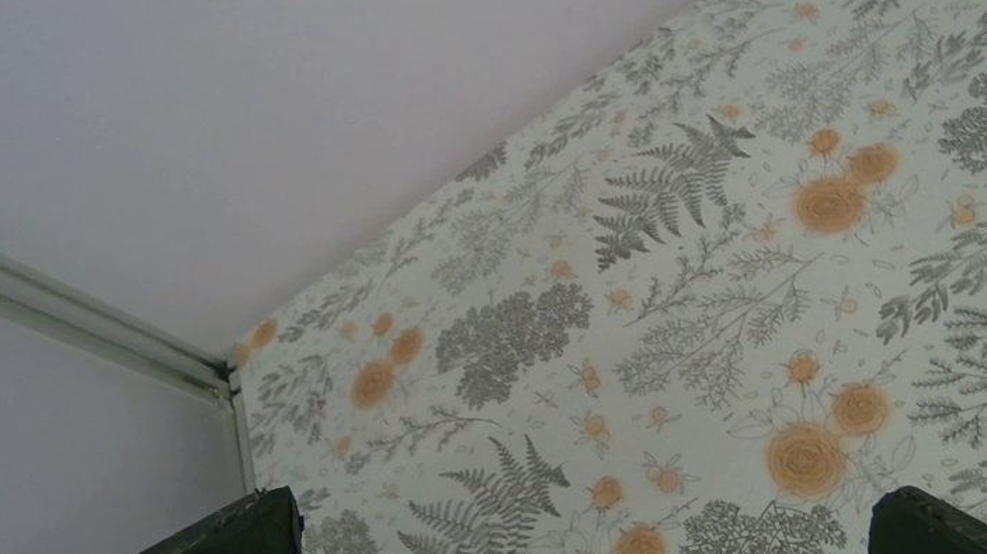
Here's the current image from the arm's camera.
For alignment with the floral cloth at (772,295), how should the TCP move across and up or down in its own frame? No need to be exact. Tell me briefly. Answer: Move 12 cm to the right and 9 cm down.
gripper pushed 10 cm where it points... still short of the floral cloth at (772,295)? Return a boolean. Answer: True
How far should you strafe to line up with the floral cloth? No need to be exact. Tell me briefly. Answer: It's 12 cm to the right.
